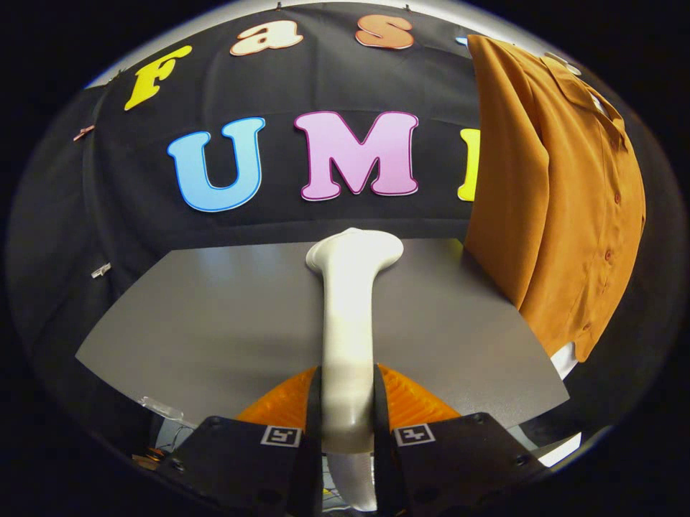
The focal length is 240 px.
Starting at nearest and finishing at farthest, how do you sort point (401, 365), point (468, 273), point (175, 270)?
point (401, 365) < point (468, 273) < point (175, 270)

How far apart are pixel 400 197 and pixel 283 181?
1.182 feet

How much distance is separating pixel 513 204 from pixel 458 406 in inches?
8.53

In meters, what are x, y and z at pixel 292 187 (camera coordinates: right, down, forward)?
(-0.153, -0.239, 0.644)

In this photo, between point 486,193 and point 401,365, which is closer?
point 401,365

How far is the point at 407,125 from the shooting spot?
579 millimetres

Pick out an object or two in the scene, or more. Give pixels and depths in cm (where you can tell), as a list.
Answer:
- grey table (208,323): 20.9 cm
- orange button-up shirt (556,194)
- white garment steamer (349,316)

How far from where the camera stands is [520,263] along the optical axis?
19.9 centimetres

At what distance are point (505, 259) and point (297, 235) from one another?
607mm

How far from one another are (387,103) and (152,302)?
0.77m

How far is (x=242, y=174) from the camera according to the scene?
0.59m

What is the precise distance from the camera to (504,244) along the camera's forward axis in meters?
0.22

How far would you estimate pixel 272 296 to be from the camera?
0.817 ft

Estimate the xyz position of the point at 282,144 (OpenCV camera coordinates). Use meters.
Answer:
(-0.177, -0.368, 0.574)

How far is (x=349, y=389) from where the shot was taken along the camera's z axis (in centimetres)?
11.2

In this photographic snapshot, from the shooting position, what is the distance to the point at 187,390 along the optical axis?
0.442ft

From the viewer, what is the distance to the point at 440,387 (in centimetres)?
14.1

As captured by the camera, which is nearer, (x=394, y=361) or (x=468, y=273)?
(x=394, y=361)
